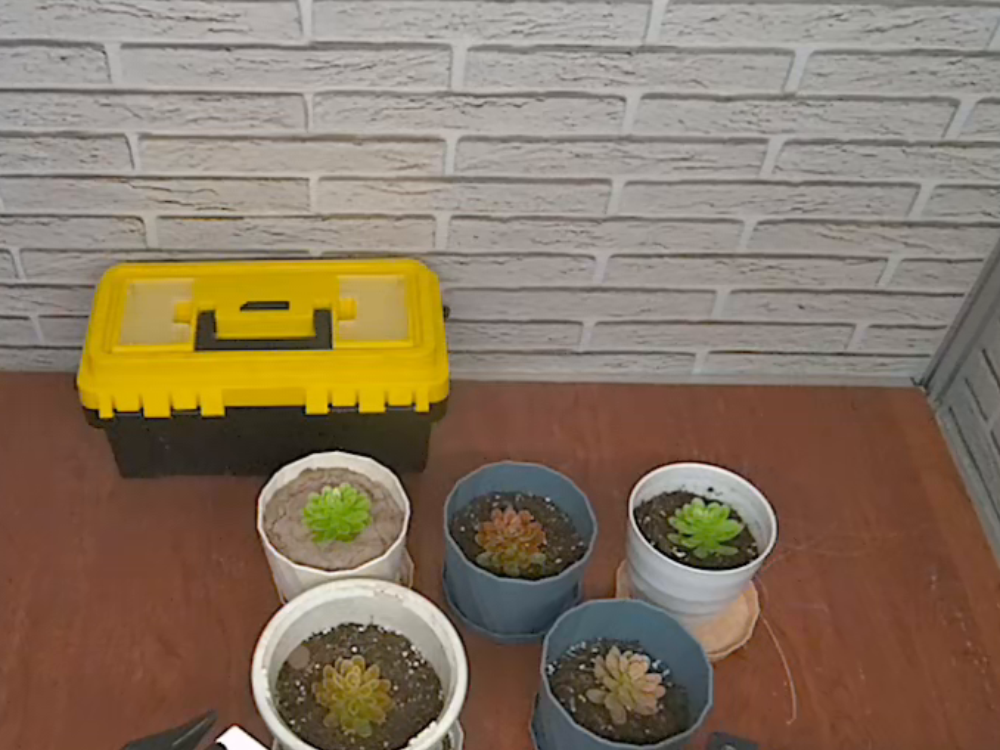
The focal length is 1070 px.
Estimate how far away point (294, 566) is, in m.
0.921
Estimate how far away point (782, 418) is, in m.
1.225
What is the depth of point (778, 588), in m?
1.059
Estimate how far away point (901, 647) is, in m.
1.015
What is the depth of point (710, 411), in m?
1.216
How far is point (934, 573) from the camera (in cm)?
107.1
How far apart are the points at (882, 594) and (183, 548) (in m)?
0.698
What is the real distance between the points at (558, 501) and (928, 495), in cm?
43.9
